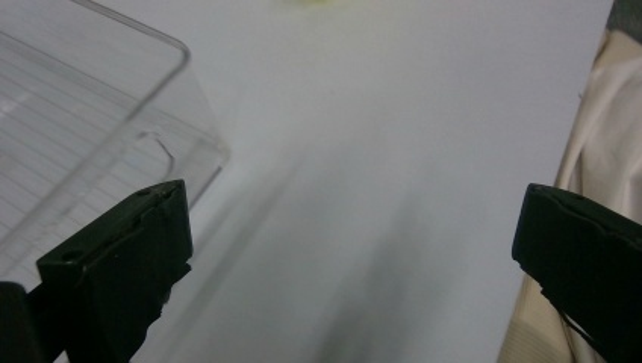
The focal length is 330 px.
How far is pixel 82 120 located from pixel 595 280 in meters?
0.27

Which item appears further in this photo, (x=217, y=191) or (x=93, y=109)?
(x=93, y=109)

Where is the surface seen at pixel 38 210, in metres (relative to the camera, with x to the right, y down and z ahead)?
(-0.161, 0.017, 0.186)

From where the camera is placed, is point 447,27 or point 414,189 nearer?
point 414,189

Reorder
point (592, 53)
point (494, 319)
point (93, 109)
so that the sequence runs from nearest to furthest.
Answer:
point (494, 319), point (93, 109), point (592, 53)

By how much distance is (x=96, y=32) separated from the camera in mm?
251

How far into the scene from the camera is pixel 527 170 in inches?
7.93

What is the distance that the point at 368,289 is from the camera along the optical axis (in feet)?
0.56

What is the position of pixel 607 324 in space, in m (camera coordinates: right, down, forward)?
(0.058, 0.029, 0.066)

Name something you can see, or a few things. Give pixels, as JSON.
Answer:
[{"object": "clear plastic tray", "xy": [91, 129]}]

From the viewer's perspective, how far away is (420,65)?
0.24 m

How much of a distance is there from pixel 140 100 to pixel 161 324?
14.7 cm

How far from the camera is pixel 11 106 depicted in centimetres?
21.9

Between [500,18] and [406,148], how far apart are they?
15.0cm

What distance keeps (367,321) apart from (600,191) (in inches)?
7.27

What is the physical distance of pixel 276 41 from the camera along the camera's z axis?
247 mm

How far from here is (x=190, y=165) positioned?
0.654 ft

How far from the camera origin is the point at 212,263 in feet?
0.57
